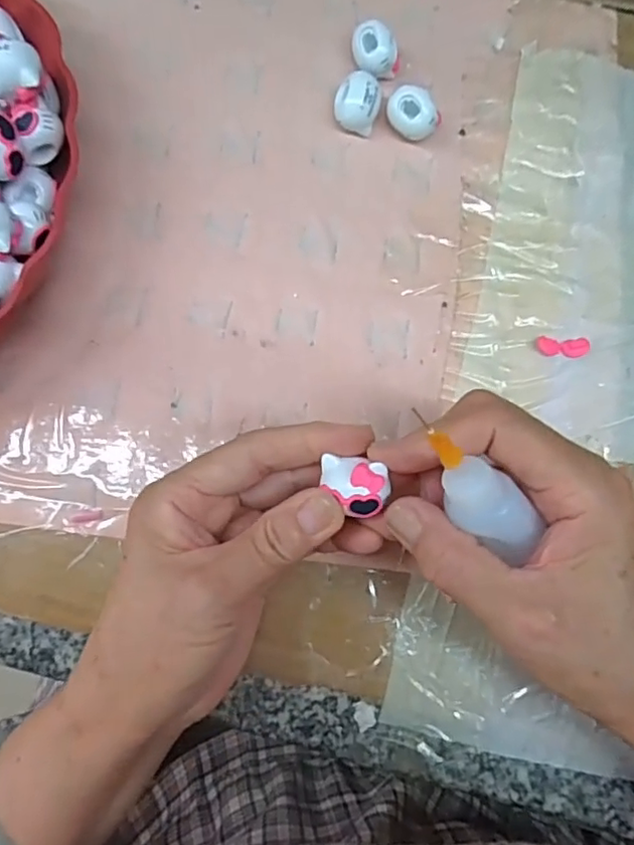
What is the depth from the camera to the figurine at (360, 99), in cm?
29.4
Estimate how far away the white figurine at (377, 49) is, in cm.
29.9
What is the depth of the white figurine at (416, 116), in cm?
29.4
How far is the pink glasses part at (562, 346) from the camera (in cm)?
28.4
